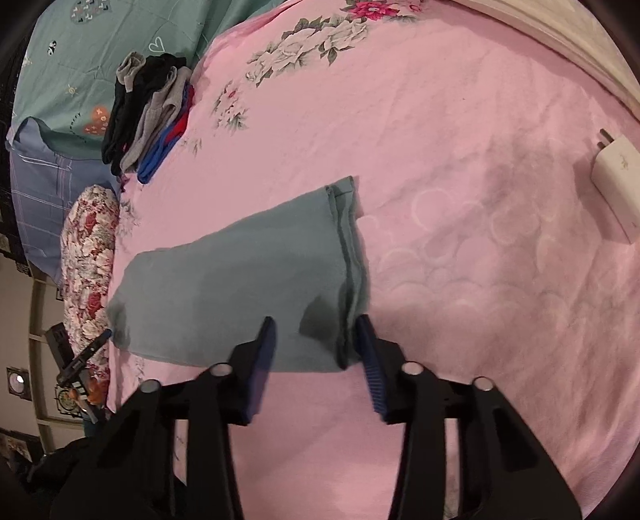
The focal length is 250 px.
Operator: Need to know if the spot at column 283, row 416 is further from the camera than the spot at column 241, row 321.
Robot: no
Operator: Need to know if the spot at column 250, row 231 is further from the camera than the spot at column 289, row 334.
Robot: yes
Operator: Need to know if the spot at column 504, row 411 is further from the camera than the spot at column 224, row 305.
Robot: no
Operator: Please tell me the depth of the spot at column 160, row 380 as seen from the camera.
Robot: 242 millimeters
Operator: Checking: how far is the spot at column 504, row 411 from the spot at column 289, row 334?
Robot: 124 millimeters
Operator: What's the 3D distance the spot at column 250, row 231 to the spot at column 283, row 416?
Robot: 137 millimeters
